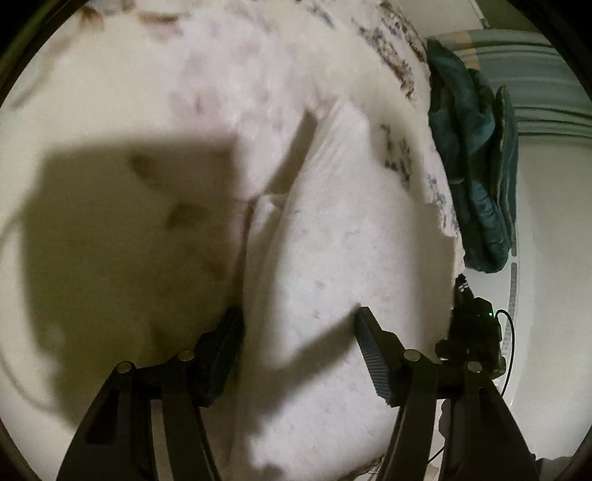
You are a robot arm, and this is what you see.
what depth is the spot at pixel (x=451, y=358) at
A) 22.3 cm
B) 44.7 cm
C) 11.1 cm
A)
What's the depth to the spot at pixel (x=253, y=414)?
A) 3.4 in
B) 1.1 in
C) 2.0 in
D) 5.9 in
A)
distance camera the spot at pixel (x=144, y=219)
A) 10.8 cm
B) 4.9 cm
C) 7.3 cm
C)
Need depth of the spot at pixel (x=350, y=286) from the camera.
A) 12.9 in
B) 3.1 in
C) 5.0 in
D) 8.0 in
C)
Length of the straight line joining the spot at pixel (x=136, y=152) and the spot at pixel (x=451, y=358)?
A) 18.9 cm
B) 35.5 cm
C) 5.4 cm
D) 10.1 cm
B)
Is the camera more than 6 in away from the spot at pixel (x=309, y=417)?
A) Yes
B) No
B)
